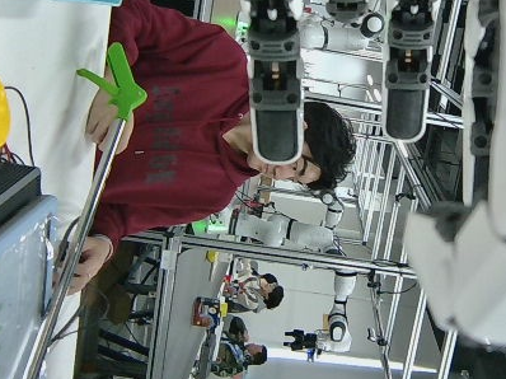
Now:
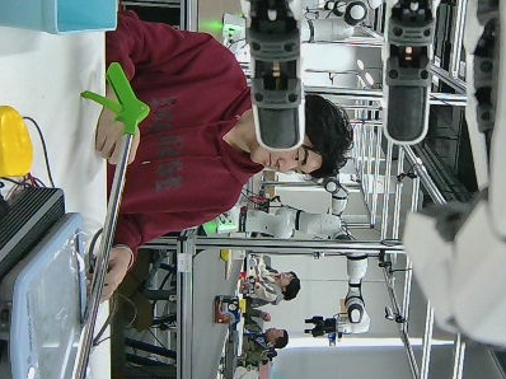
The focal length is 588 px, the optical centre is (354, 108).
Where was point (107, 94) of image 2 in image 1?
[105, 75]
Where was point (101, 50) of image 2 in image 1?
[104, 27]
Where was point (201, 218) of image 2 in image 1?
[190, 216]
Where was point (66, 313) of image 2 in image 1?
[26, 303]
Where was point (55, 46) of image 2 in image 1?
[54, 16]
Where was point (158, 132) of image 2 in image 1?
[156, 122]
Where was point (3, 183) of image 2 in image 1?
out of view
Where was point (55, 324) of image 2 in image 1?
[11, 315]
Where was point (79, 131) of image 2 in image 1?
[70, 110]
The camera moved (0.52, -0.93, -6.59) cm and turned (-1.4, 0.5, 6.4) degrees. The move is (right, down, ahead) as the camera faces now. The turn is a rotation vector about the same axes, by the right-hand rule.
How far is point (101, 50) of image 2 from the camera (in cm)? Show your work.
In image 1: (104, 27)
Lens distortion: small
Corrected for the turn = (104, 27) rotated by (1.4, -0.5, -6.4) degrees = (89, 41)
Disparity in x = 89 - 101 = -12 px
Pixels from centre = 89 - 354 = -265 px
Depth = (focal length × move right - pixels from centre × move ahead) / disparity = (588 × 0.52 - (-265) × (-6.59)) / (-12) = (305.76 - 1746.35) / (-12) = -1440.59 / (-12) = 120.0 cm
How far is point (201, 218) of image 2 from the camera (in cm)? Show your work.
In image 1: (190, 216)
Lens distortion: small
Corrected for the turn = (190, 216) rotated by (1.4, -0.5, -6.4) degrees = (197, 219)
Disparity in x = 197 - 201 = -4 px, too small to triangulate
Estimated depth ≈ 158.1 cm
